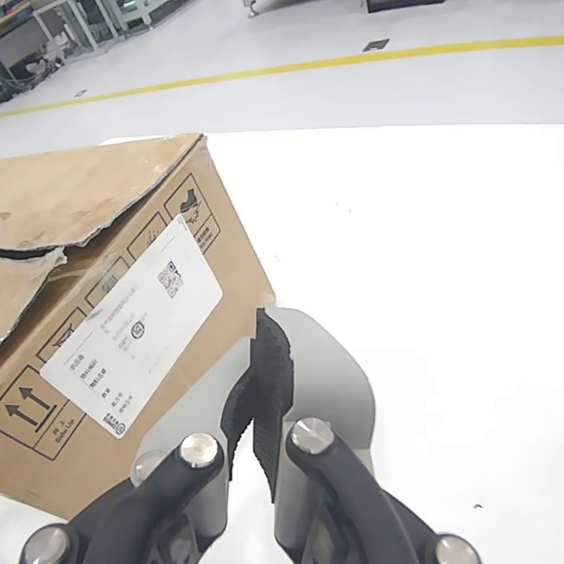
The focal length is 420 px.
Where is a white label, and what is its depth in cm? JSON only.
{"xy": [117, 358], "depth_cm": 23.4}
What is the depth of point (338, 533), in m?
0.075
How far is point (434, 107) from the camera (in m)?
1.585
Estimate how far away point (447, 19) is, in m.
2.006
